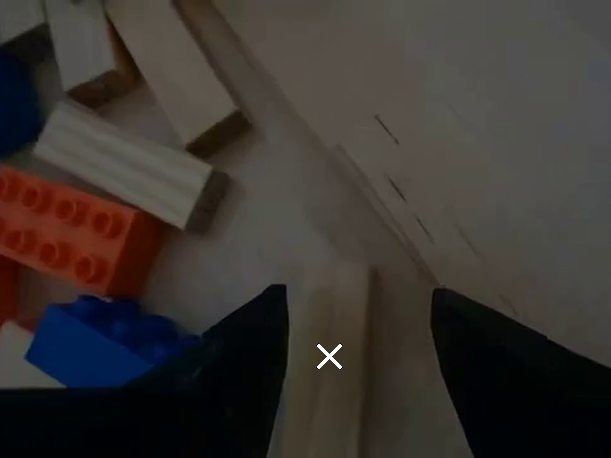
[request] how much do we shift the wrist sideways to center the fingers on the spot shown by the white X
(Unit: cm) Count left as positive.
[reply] 0.9
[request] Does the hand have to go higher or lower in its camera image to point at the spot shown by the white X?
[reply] down
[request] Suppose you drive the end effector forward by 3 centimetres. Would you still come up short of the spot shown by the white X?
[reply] no
